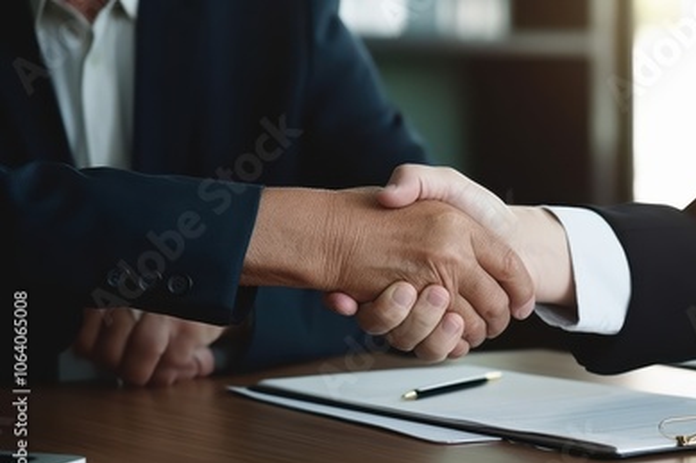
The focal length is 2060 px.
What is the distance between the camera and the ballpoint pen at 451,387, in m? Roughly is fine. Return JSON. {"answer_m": 1.38}
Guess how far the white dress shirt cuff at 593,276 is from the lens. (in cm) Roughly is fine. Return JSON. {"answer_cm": 145}
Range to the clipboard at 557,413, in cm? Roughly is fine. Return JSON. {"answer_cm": 127}
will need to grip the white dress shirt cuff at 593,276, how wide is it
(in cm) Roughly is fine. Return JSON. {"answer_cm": 9}
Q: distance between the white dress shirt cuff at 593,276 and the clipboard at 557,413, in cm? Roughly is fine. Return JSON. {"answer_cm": 20}
